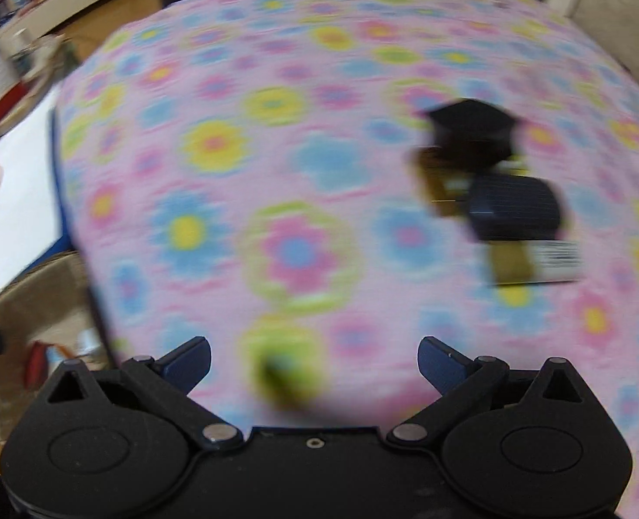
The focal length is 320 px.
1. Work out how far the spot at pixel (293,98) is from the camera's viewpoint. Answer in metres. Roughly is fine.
0.26
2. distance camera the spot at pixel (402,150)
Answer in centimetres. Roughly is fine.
24
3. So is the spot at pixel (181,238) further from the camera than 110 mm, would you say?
yes
